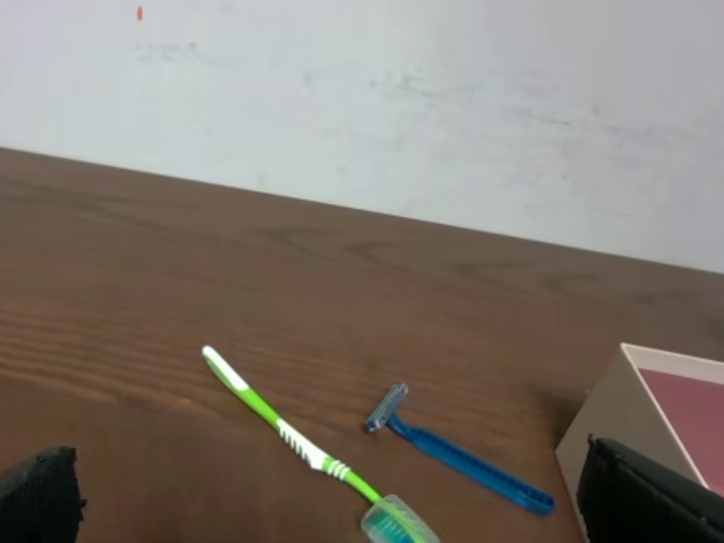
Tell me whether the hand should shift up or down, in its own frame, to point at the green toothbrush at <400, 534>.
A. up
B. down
B
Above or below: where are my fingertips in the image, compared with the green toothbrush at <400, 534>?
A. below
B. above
B
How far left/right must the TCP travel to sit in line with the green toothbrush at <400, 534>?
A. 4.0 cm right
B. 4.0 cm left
A
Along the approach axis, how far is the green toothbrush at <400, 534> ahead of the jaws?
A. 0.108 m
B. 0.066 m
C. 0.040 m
A
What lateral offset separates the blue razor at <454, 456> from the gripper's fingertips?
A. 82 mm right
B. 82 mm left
A
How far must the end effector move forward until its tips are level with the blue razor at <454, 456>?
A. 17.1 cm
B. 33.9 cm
A
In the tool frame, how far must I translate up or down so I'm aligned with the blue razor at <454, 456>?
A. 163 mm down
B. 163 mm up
A
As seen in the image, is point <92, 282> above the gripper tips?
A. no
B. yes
B
